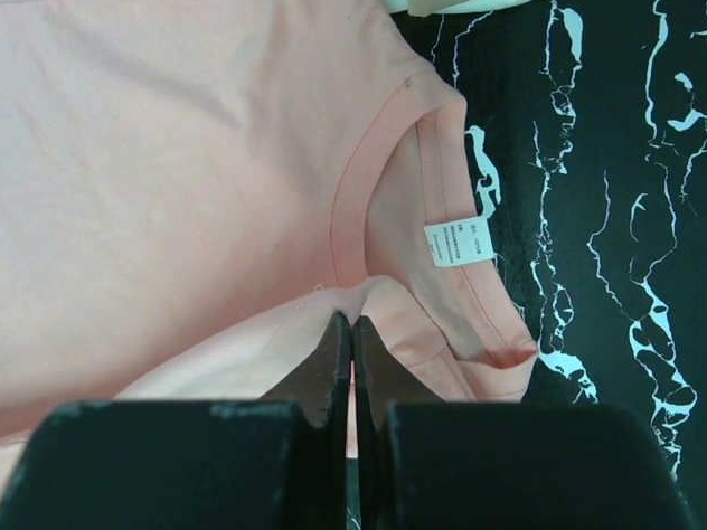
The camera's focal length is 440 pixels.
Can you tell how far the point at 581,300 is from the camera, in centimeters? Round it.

26 cm

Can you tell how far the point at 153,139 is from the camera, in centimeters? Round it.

26 cm

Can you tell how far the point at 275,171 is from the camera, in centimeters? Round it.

26 cm

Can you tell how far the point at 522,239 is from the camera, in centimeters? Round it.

25 cm

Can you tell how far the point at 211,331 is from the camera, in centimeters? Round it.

29 cm

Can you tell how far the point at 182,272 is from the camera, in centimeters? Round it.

28 cm

